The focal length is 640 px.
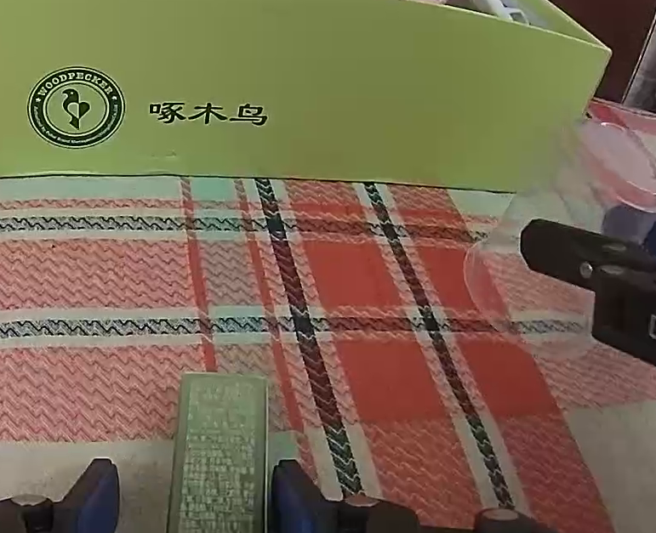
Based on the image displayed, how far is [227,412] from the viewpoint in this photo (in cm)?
14.8

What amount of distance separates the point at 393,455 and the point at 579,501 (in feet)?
0.234

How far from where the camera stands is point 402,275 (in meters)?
0.248

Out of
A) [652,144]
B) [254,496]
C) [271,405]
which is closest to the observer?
[254,496]

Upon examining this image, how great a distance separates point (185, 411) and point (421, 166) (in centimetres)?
18.2

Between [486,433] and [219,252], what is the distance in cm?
11.4

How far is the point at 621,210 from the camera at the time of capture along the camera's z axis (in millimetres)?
208

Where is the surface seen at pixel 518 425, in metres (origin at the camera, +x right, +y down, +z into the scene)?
(0.068, 0.053, 0.210)

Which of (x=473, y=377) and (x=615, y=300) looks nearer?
(x=615, y=300)

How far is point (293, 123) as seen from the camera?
254 mm

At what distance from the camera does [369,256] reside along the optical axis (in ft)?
0.823

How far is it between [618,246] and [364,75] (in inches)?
4.67

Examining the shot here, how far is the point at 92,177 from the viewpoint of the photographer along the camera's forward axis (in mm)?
242

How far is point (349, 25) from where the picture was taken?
226 millimetres

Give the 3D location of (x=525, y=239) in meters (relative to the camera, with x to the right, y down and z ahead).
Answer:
(0.068, -0.010, 0.209)

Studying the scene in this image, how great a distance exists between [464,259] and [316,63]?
0.334 ft

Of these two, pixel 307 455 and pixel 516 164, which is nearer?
pixel 307 455

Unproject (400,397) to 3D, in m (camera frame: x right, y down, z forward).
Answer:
(0.024, 0.042, 0.204)

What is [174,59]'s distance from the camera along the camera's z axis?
218mm

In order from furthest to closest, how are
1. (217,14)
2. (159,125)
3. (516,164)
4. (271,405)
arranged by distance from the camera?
(516,164), (159,125), (217,14), (271,405)

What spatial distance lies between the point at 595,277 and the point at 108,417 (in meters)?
0.144

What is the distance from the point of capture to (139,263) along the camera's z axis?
8.49 inches

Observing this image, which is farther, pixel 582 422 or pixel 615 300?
pixel 582 422
